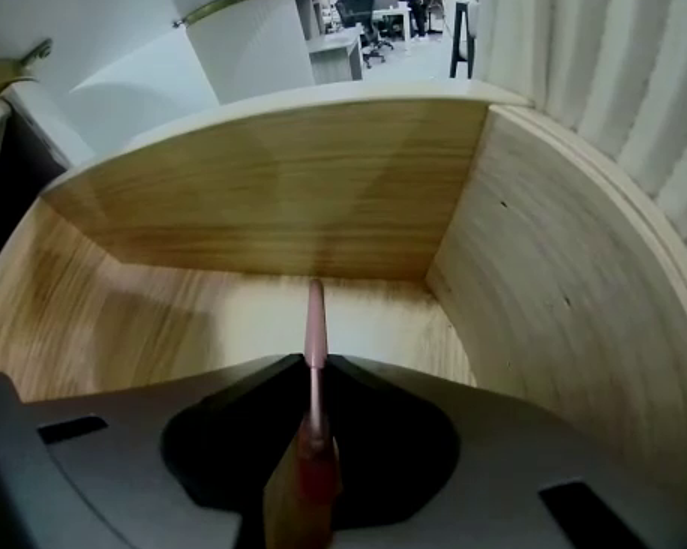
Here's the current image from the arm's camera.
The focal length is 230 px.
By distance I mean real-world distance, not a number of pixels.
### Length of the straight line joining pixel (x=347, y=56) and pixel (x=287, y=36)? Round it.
Straight line: 86 cm.

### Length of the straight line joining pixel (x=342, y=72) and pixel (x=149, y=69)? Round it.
Straight line: 103 cm.

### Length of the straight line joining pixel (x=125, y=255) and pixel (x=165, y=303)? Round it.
Straight line: 6 cm.

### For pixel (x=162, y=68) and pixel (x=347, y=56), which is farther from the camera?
That would be pixel (x=347, y=56).

